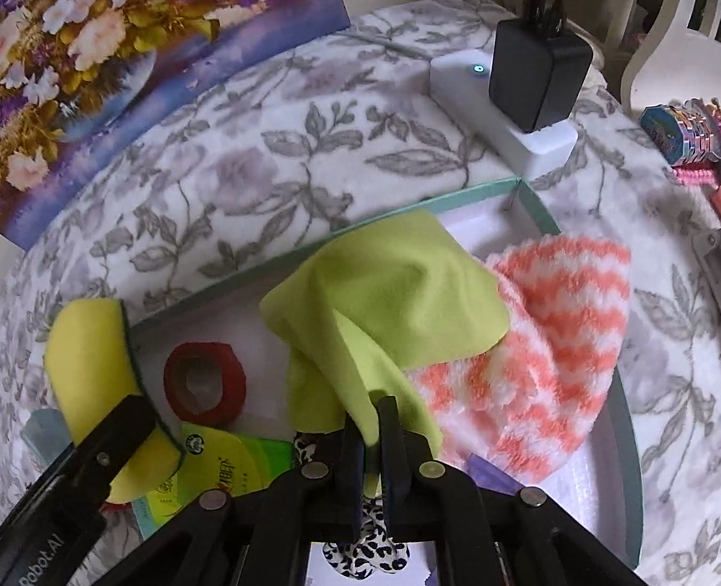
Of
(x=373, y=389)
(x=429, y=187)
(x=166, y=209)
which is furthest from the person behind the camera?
(x=166, y=209)

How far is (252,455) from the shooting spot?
142mm

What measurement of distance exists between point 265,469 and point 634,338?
221 mm

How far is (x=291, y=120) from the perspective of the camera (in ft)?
0.793

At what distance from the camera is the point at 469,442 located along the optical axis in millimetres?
112

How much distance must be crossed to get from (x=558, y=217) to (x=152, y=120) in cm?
42.3

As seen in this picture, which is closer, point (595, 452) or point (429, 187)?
point (595, 452)

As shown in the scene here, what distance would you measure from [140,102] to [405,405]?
41.0cm

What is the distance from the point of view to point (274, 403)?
0.176 meters

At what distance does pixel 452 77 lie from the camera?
195mm

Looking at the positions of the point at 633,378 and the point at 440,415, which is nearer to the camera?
the point at 440,415

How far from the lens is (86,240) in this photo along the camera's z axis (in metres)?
0.273

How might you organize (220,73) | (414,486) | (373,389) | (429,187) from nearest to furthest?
(414,486) < (373,389) < (429,187) < (220,73)

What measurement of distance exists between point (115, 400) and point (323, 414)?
92 mm

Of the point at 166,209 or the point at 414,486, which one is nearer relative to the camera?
the point at 414,486

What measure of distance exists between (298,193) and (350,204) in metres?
0.039

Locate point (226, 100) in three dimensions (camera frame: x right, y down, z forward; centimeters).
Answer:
(-13.7, -20.1, 27.7)

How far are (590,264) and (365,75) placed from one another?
239 millimetres

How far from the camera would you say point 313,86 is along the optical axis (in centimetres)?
25.2

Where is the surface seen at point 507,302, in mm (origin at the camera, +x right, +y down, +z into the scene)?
(64, 3, 134)

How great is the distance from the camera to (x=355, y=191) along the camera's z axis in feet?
0.687

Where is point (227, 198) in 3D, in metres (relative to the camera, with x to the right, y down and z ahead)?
(-0.101, -0.073, 0.231)

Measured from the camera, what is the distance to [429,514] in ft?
0.207
